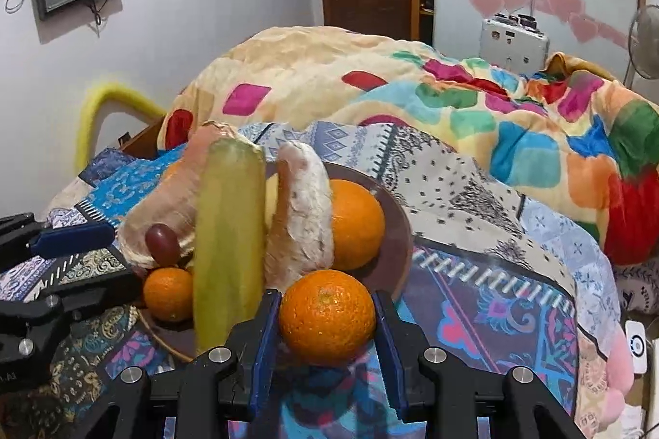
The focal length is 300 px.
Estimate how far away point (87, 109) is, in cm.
85.9
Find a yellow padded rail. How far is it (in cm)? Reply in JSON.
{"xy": [87, 120], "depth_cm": 87.2}
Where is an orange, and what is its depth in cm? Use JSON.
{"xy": [327, 316], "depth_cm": 9.8}
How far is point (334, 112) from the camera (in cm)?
41.6
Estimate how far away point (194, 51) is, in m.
1.295
